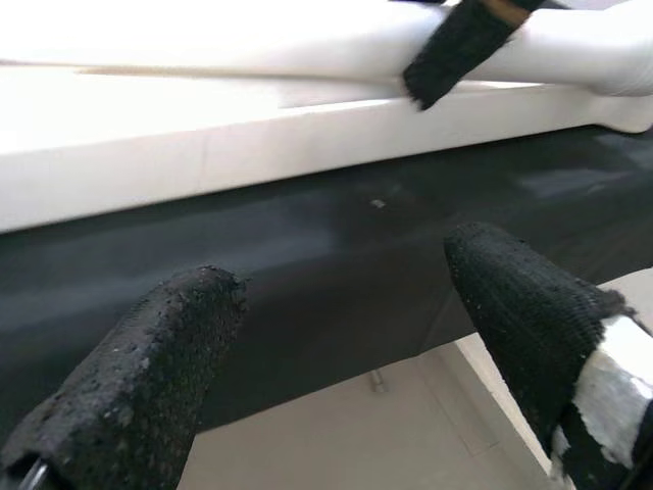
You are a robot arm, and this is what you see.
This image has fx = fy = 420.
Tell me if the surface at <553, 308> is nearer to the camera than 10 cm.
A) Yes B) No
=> A)
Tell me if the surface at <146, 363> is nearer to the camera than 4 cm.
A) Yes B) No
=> B)
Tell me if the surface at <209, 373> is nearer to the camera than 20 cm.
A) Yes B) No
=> A)
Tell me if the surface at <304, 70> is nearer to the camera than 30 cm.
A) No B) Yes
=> B)
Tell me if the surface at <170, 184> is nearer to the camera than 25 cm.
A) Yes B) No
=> A)
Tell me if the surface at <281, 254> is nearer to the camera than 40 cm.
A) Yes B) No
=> A)
